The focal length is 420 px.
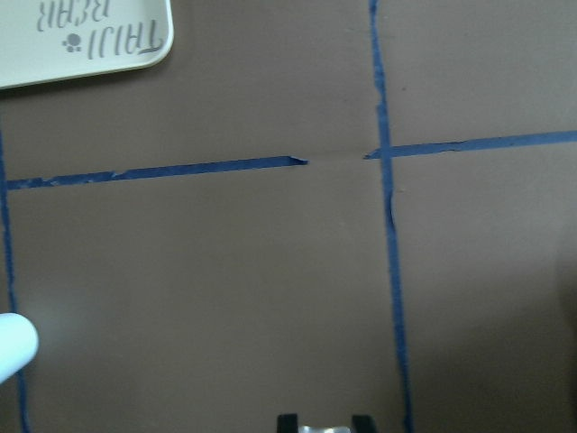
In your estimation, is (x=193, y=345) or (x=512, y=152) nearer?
(x=512, y=152)

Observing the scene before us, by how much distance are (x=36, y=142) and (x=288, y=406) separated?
0.371m

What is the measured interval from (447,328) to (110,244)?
0.341m

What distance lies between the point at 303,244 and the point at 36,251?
27.9 cm

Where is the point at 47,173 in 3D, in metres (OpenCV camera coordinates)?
(-0.250, -0.043, 0.430)

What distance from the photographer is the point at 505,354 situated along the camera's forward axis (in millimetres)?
386

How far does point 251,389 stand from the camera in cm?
41.3

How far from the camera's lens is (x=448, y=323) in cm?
39.1

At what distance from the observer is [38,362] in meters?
0.437

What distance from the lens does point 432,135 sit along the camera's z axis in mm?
388

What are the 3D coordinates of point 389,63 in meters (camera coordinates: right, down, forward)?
(0.093, -0.142, 0.391)

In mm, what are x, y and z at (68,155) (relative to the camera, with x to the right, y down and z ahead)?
(-226, -61, 427)

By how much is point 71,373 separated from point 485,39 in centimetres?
52.4

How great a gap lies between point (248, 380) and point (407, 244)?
205 millimetres

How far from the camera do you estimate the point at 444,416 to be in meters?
0.393

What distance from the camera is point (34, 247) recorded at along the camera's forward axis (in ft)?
1.424

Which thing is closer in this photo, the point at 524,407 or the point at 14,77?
the point at 524,407

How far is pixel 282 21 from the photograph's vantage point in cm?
40.0

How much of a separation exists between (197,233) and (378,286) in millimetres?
183

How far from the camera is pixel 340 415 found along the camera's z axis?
404mm
